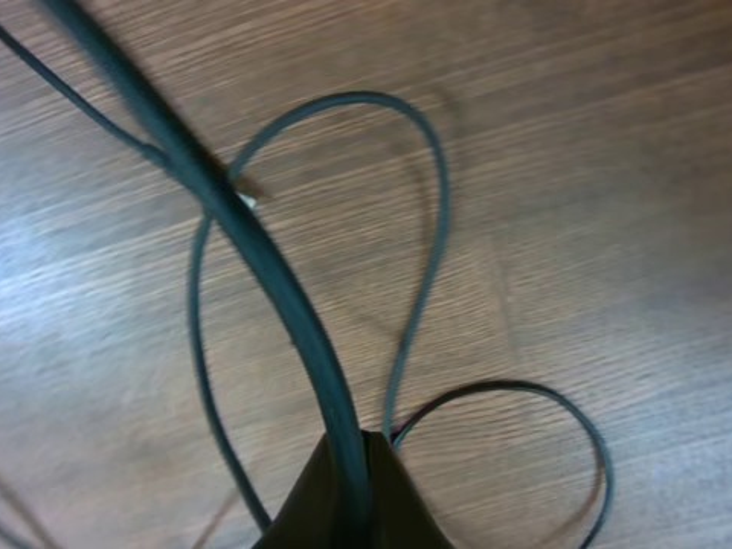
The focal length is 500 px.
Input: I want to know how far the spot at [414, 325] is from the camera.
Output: Around 0.23 m
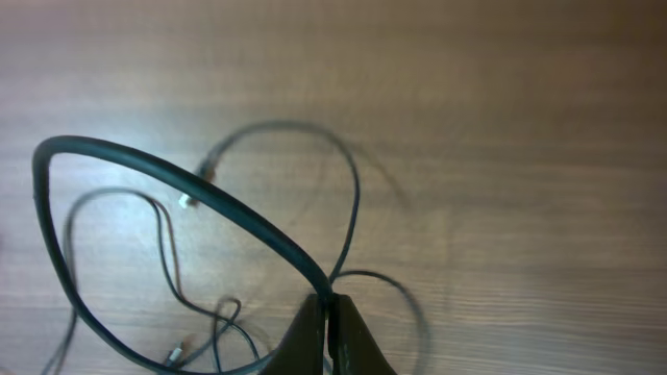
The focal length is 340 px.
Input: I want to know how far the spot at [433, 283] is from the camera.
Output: Around 0.30 m
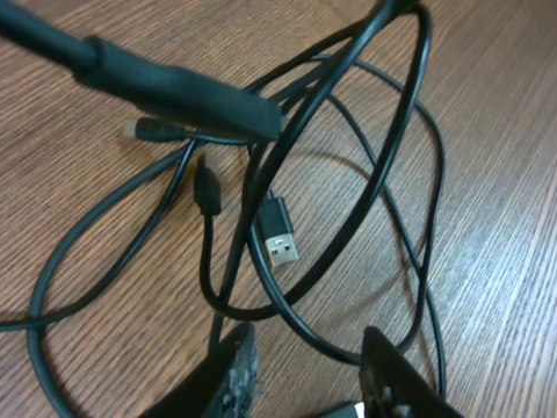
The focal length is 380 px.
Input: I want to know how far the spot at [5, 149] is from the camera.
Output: Around 0.16 m
